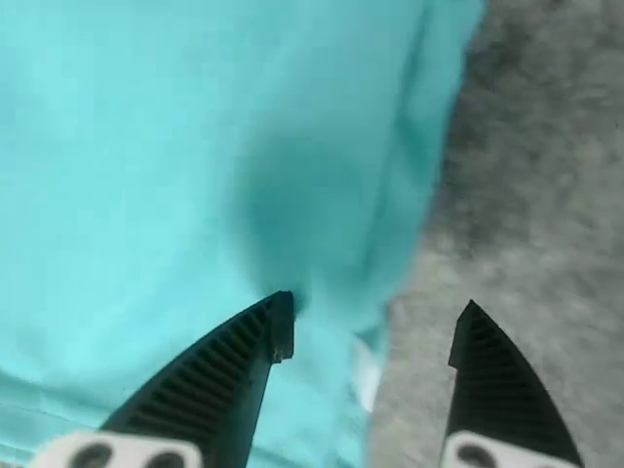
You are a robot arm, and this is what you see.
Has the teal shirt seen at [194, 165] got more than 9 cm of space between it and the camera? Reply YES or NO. YES
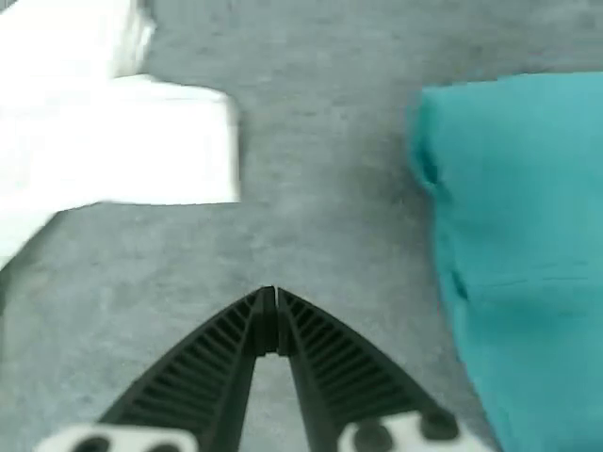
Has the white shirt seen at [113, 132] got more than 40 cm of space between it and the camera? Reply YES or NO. NO
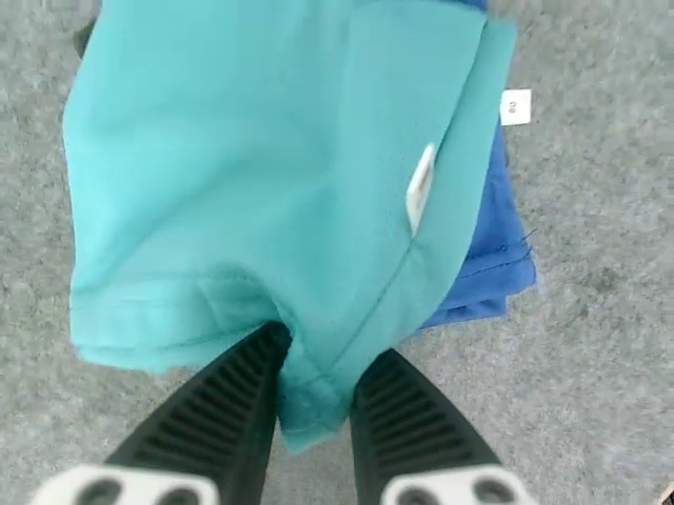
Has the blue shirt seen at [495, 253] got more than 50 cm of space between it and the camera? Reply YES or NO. NO
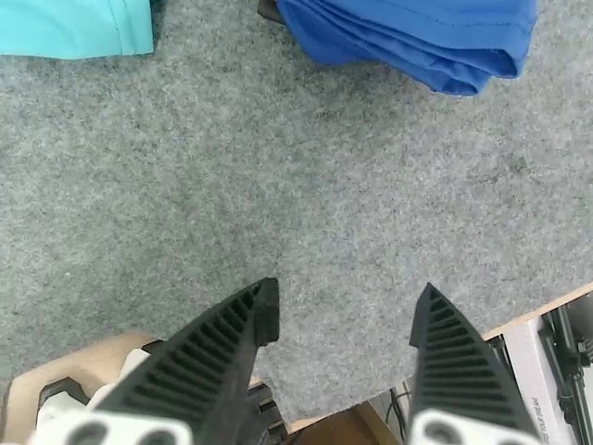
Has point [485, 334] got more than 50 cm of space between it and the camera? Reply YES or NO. NO
